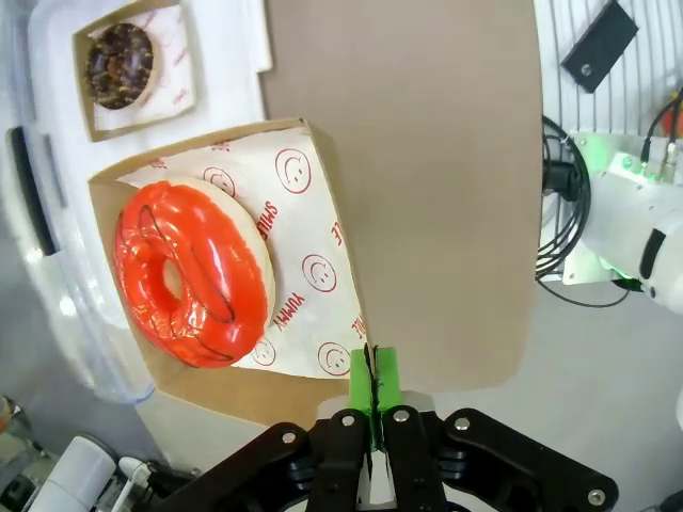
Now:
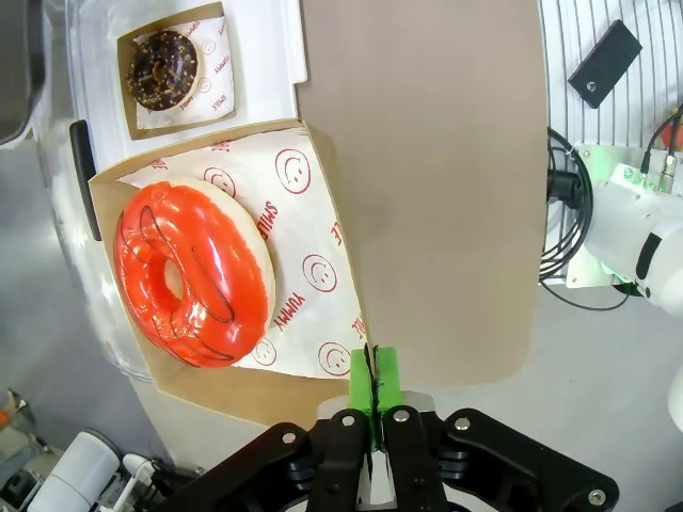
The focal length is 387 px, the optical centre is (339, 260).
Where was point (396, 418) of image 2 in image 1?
on the gripper
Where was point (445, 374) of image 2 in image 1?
[434, 382]
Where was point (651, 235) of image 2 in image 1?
[655, 231]
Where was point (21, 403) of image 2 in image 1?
[16, 409]
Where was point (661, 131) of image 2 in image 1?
[661, 117]
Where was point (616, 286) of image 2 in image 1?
[615, 281]
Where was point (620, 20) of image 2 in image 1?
[614, 0]
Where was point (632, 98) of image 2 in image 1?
[629, 82]
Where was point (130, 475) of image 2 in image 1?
[127, 478]
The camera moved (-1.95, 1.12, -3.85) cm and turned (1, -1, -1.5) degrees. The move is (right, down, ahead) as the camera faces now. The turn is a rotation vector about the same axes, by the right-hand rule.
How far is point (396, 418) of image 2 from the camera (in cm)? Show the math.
Same point in image 1: it moves with the camera, so can't triangulate
Depth ≈ 11.1 cm
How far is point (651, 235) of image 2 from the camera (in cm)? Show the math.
Same point in image 1: (655, 231)
Lens distortion: too large to triangulate
Depth ≈ 35.6 cm
